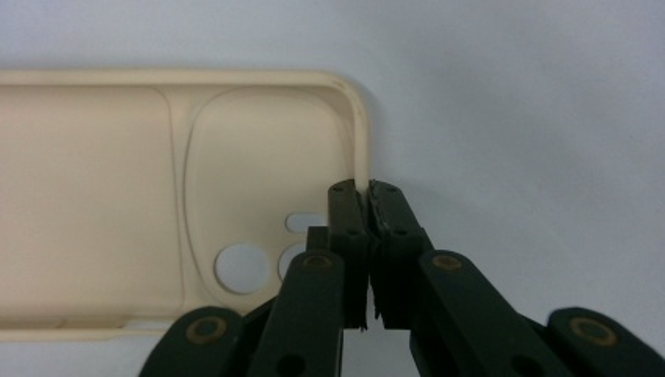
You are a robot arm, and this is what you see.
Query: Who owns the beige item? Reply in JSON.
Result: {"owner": null, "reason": "can't tell from the photo"}
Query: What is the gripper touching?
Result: The edge of a beige phone case
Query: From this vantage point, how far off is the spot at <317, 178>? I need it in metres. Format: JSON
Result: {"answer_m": 0.092}
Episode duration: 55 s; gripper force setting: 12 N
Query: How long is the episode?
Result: The episode lasts 55 s.
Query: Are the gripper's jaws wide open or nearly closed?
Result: Nearly closed
